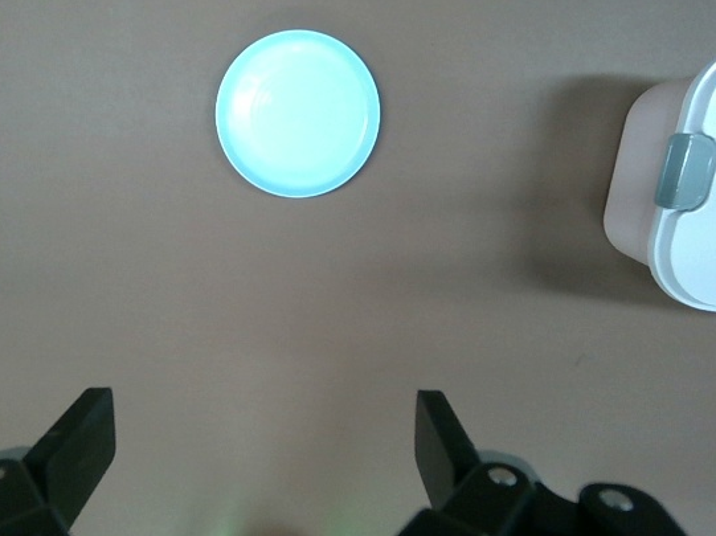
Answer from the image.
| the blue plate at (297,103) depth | 58.5 cm. |
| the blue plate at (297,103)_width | 18.5 cm. |
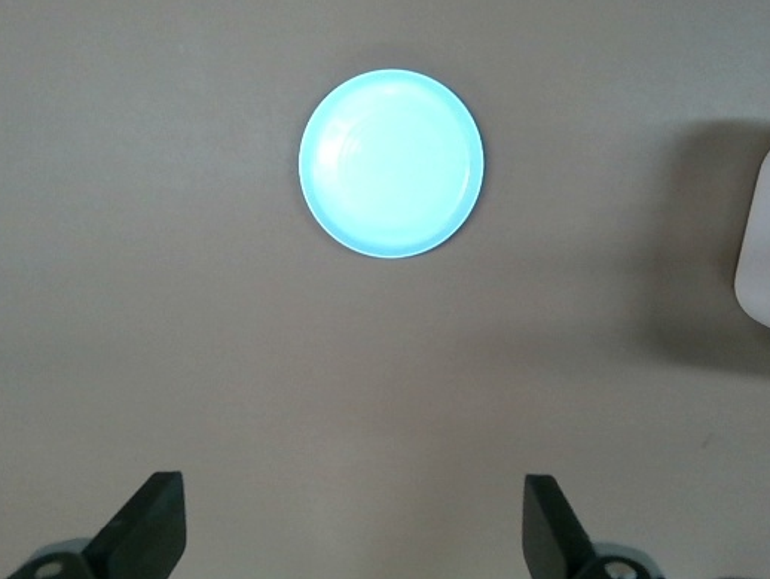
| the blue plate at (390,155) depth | 58.5 cm. |
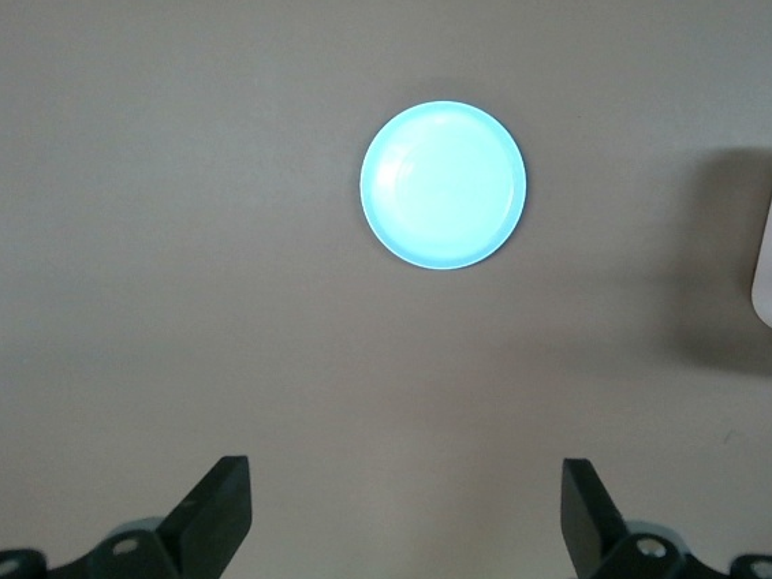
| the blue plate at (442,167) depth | 59.9 cm. |
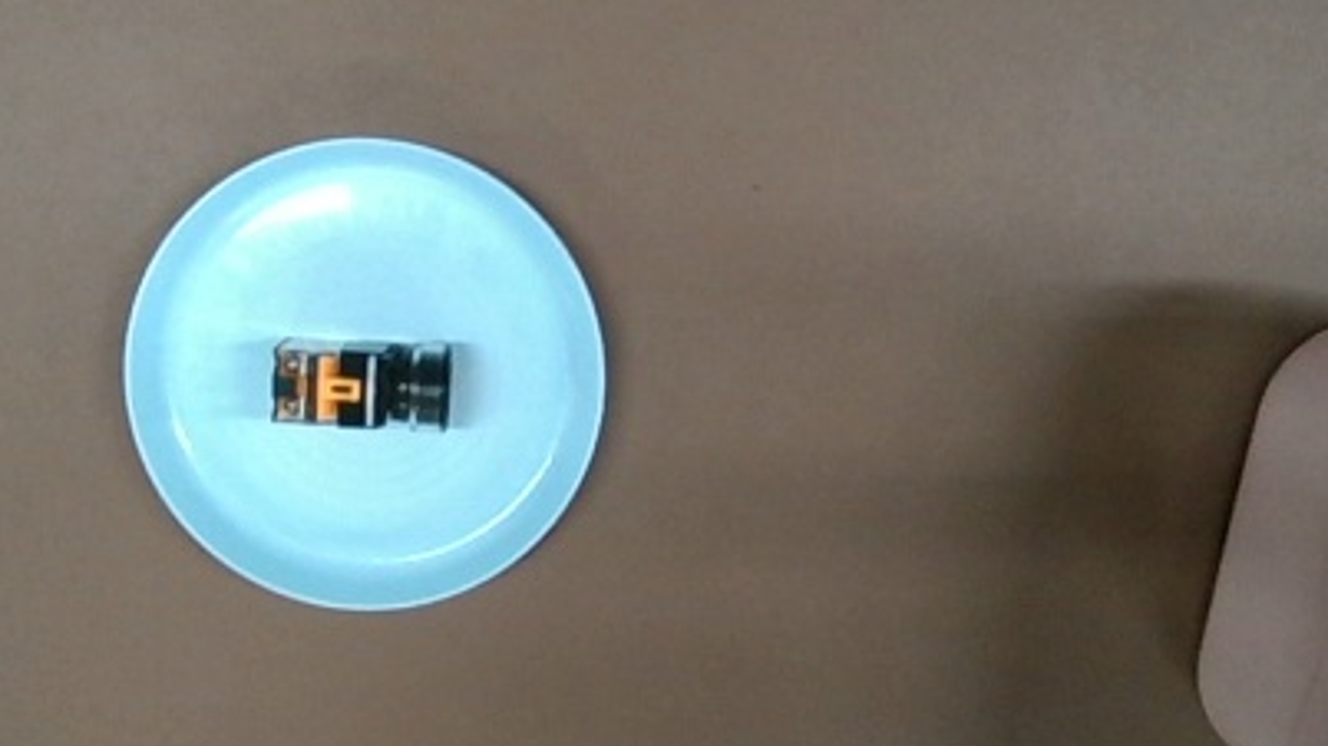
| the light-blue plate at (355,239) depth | 49.8 cm. |
